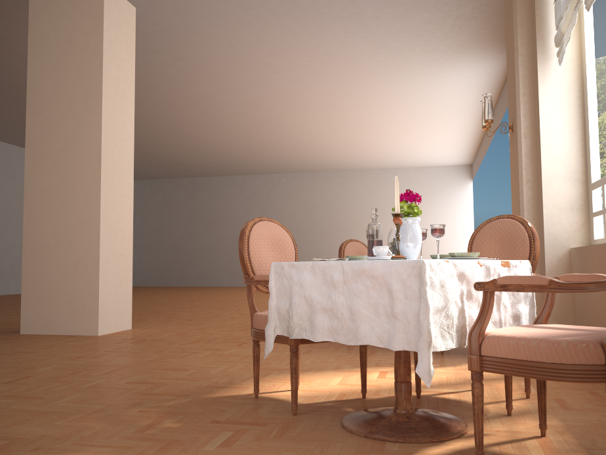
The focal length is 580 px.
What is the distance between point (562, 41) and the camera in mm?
4718

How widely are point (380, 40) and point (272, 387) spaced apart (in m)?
6.68

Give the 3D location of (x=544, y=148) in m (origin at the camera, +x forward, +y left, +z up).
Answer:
(4.96, -2.04, 0.67)

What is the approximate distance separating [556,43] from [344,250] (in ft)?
8.38

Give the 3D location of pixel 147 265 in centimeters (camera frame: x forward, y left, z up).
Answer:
(2152, 577, -142)

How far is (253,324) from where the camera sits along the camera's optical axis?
2845mm

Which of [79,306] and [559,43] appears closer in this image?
[559,43]

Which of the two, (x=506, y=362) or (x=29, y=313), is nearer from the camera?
(x=506, y=362)

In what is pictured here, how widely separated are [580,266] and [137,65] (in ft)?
24.8

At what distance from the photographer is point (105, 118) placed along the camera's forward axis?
5.89 metres

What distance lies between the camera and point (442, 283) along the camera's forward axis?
1.98 meters

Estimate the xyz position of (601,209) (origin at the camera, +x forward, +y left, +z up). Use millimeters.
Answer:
(4536, -2297, 142)

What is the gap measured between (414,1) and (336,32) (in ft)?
4.36

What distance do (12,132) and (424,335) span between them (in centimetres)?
1451

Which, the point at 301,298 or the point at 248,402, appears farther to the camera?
the point at 248,402

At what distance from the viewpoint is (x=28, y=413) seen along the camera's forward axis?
262 centimetres

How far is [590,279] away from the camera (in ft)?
7.04

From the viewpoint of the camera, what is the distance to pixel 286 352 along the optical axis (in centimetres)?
452

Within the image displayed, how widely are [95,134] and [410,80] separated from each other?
641 cm

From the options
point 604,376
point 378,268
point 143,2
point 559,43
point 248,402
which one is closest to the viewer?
point 604,376

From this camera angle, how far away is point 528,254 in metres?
2.97

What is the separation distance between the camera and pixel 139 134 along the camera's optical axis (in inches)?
570

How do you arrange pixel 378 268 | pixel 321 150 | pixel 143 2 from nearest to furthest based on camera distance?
pixel 378 268 < pixel 143 2 < pixel 321 150
